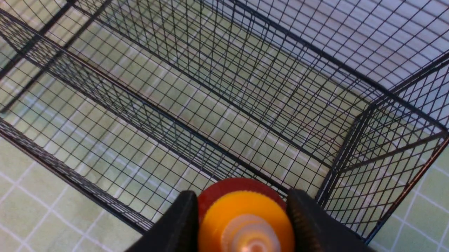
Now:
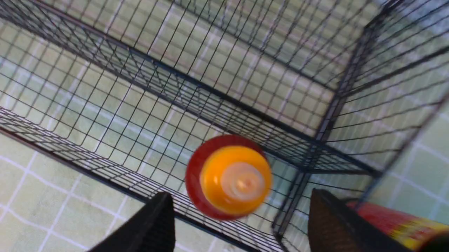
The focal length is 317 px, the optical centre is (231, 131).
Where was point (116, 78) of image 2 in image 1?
[147, 137]
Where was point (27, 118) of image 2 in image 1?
[65, 163]
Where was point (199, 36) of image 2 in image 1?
[220, 111]
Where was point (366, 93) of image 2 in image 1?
[357, 172]
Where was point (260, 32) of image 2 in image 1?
[269, 113]
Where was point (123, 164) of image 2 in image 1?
[140, 212]
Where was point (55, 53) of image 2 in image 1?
[100, 112]
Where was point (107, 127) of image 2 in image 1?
[132, 178]
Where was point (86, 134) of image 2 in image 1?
[113, 182]
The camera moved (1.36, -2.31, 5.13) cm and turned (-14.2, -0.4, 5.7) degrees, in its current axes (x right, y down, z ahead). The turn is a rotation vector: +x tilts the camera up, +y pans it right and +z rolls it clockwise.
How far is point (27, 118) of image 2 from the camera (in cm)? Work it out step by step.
In image 1: (65, 163)
Lens distortion: small
With the camera's turn undone = (65, 163) rotated by (14.2, 0.4, -5.7) degrees = (68, 100)
Shift in x = 68 - 27 = 41 px
Pixels from centre = 68 - 231 = -163 px
Depth = (focal length * move right - pixels from centre * move ahead) / shift = (317 * 1.36 - (-163) * 5.13) / 41 = (431.12 - (-836.19)) / 41 = 1267.31 / 41 = 30.9 cm
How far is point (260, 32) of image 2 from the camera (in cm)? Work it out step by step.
In image 1: (269, 113)
Lens distortion: small
With the camera's turn undone = (269, 113) rotated by (14.2, 0.4, -5.7) degrees = (267, 27)
Shift in x = 267 - 260 = 7 px, too small to triangulate
Depth by eye ~ 33.5 cm
